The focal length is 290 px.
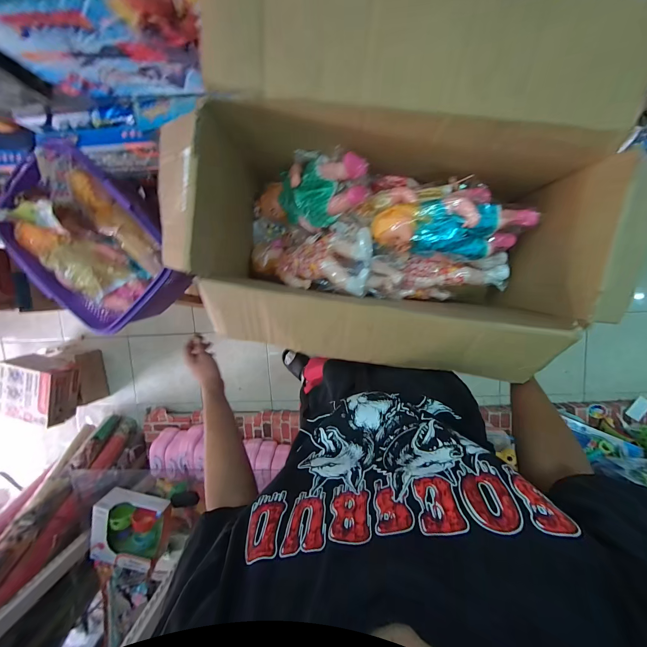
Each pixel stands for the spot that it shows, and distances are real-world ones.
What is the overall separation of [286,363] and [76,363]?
102.5cm

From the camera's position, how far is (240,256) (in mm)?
688

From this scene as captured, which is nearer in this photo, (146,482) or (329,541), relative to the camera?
(329,541)

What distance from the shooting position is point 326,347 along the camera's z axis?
1.780 ft

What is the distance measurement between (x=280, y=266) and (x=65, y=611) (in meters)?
1.559

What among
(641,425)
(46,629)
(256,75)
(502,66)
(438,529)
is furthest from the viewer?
(641,425)

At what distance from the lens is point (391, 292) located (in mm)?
651

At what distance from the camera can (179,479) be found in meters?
1.367

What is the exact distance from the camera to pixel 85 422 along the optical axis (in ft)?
5.393

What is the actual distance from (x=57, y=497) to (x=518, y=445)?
5.474 feet

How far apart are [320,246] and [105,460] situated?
1.565 metres

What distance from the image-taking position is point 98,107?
695 millimetres

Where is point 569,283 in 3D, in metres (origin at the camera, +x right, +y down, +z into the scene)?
(0.422, -0.068, 0.496)

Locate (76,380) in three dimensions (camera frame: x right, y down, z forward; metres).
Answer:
(-1.207, 0.279, 1.416)

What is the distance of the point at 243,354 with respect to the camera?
4.944ft

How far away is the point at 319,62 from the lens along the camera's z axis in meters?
0.421

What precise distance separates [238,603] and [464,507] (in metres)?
0.201

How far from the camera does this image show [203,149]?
1.537ft

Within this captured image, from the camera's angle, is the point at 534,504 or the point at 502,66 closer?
the point at 534,504

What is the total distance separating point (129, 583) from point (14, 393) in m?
0.985

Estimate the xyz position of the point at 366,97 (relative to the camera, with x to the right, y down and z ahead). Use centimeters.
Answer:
(6.5, -34.1, 43.7)

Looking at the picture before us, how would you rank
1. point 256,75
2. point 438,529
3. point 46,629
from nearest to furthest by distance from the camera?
point 438,529, point 256,75, point 46,629
